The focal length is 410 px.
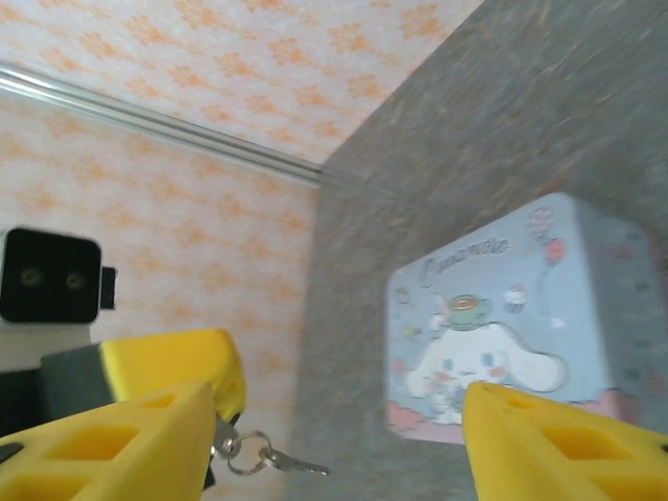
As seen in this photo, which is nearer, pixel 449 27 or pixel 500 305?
pixel 500 305

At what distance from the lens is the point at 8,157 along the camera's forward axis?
65.6 cm

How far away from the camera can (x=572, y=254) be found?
201mm

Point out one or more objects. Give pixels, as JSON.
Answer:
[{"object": "key", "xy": [294, 463]}]

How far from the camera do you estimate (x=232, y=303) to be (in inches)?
29.95

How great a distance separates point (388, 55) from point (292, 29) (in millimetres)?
132

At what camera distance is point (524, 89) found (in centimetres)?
35.9

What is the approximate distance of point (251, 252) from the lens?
2.619ft

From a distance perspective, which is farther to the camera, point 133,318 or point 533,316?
point 133,318

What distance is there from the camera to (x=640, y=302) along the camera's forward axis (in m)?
0.207

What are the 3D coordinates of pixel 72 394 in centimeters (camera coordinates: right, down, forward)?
(-8.8, 4.8, 13.3)

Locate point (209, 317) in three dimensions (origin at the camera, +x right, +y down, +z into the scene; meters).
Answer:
(-0.234, 0.128, 0.738)

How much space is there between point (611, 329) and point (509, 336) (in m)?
0.051

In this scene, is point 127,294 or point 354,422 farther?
point 127,294

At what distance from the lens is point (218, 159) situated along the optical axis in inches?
31.91

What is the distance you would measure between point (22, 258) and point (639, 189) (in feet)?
1.091

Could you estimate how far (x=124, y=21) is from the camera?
1.799ft

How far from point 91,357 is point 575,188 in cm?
30.8
